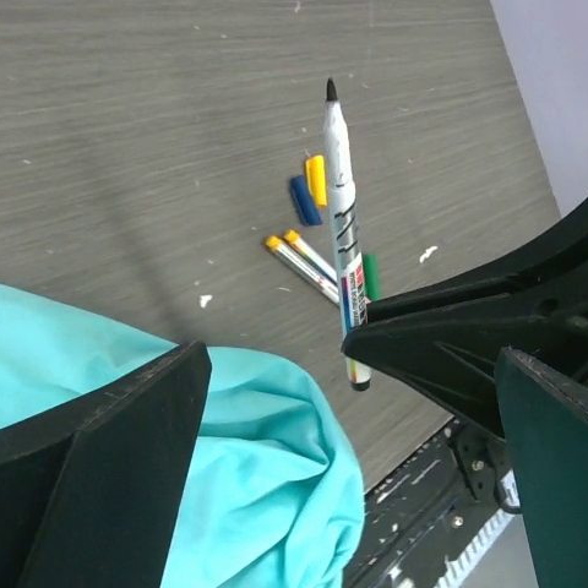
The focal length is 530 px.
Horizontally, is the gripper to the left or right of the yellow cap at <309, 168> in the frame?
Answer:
Right
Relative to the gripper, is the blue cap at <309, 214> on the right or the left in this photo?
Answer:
Left
